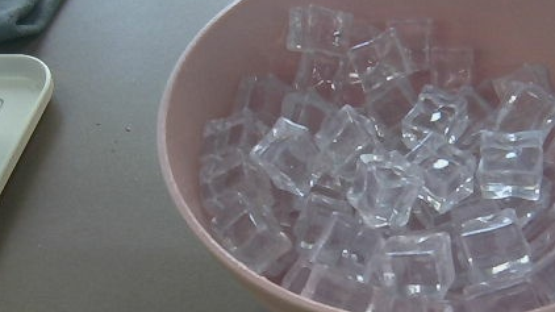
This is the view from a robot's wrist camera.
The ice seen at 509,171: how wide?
2.4 centimetres
